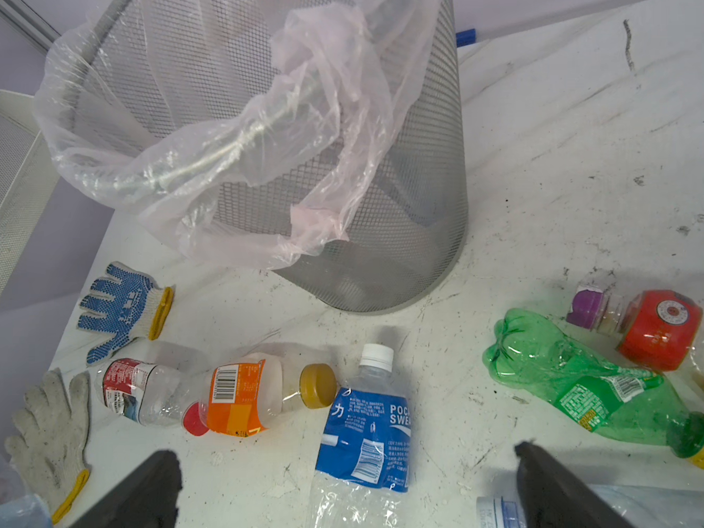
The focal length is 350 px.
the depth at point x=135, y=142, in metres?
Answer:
0.261 metres.
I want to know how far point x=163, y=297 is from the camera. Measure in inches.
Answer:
20.6 inches.
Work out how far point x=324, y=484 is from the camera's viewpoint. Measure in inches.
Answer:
11.6 inches.
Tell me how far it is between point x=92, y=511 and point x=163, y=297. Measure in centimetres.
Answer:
50.8 centimetres.
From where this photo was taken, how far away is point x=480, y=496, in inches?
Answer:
11.8 inches.
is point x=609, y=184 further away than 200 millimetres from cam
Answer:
Yes.
